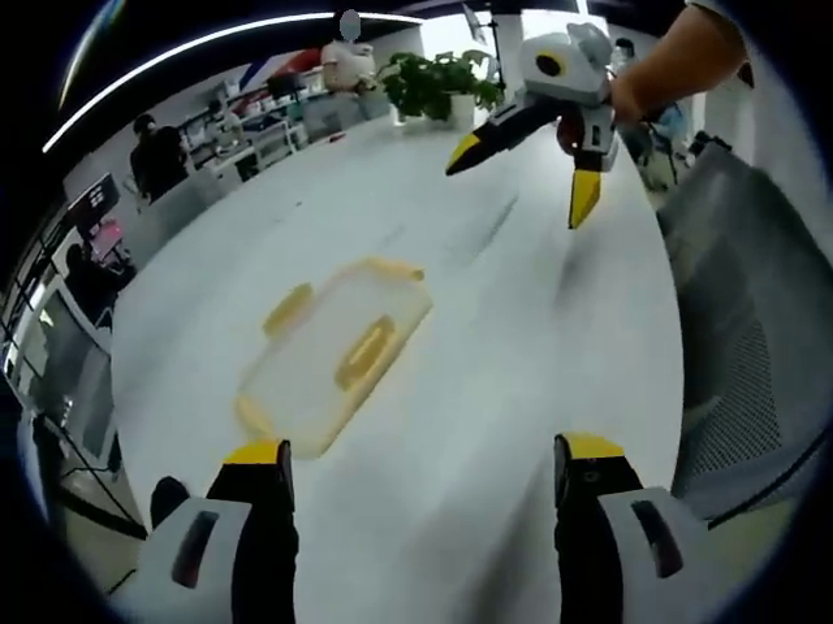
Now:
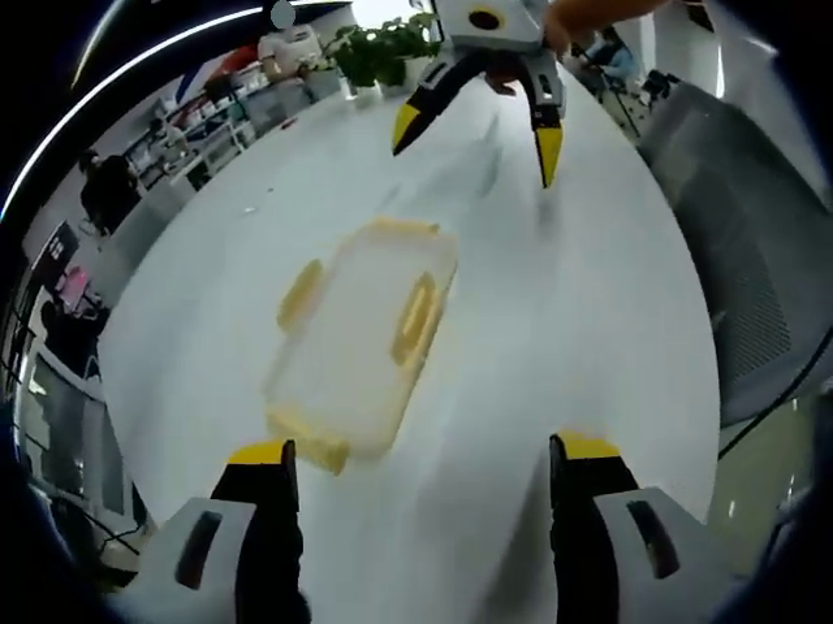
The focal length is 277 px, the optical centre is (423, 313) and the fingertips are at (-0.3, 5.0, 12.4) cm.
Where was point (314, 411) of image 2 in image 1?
[275, 411]
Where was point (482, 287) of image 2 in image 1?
[455, 329]
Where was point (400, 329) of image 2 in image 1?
[347, 359]
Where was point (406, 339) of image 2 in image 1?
[354, 369]
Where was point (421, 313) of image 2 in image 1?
[373, 349]
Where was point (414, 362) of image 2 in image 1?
[360, 389]
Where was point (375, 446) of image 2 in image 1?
[309, 451]
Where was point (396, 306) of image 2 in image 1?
[353, 338]
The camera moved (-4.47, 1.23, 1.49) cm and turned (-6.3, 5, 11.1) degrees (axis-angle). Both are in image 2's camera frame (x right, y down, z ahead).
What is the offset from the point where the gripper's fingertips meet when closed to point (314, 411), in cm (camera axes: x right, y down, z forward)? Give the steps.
Same point in image 1: (275, 411)
Lens distortion: too large to triangulate
Depth by eye ≈ 16.8 cm
Right of the camera ≈ -7.4 cm
Down from the camera ≈ 6.6 cm
From the fingertips = (right, down, depth) - fingertips = (-7.4, 6.6, 16.8) - (-0.3, 5.0, 12.4) = (-7.1, 1.6, 4.4) cm
Would the fingertips close on that exact spot? no
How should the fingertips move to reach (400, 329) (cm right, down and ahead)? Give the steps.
Same point in image 1: (347, 359)
Lens distortion: small
With the camera's turn undone = (347, 359) rotated by (6.3, -5, -11.1) degrees = (329, 345)
Shift in x = 329 - 400 = -71 px
Pixels from centre = 329 - 423 = -94 px
Depth = (focal length * move right - pixels from centre * move ahead) / shift = (277 * (-4.47) - (-94) * 1.49) / (-71) = (-1238.19 - (-140.06)) / (-71) = -1098.13 / (-71) = 15.5 cm
Right of the camera = (x - centre x) * depth / focal length = (400 - 423) * 15.5 / 277 = -1.3 cm
Down from the camera = (y - centre y) * depth / focal length = (329 - 313) * 15.5 / 277 = 0.9 cm
From the fingertips = (right, down, depth) - fingertips = (-1.3, 0.9, 15.5) - (-0.3, 5.0, 12.4) = (-1.0, -4.1, 3.1) cm
Would the fingertips close on that exact spot? no
